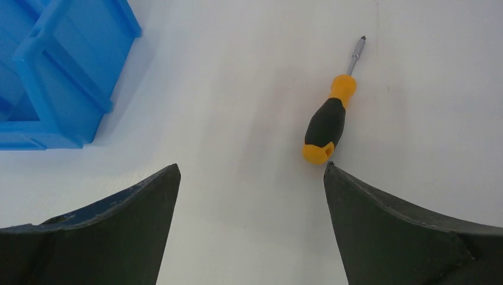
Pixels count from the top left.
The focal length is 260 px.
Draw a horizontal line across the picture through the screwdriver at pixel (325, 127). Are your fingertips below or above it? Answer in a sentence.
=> The fingertips appear below the screwdriver at pixel (325, 127) in the picture.
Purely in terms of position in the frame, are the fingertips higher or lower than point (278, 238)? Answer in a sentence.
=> The fingertips are higher in the frame.
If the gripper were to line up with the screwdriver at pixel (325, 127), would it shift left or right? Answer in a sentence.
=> From the hand's current position, the screwdriver at pixel (325, 127) is to the right.
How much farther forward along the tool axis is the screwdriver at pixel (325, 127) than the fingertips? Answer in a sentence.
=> Moving straight along its axis, the tool tip reaches the level of the screwdriver at pixel (325, 127) after 79 mm.
